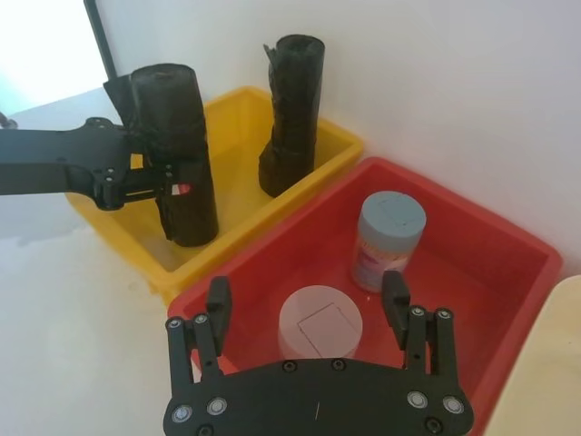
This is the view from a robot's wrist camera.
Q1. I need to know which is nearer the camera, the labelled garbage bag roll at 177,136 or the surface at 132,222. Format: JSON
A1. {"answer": "labelled garbage bag roll at 177,136"}

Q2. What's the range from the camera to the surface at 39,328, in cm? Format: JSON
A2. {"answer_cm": 29.6}

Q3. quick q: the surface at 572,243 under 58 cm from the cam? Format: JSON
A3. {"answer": true}

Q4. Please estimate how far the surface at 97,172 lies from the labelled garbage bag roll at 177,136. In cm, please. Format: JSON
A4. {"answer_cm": 5.8}

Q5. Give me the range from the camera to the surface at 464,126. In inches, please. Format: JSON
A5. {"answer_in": 11.2}

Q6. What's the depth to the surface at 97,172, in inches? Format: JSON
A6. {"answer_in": 9.4}

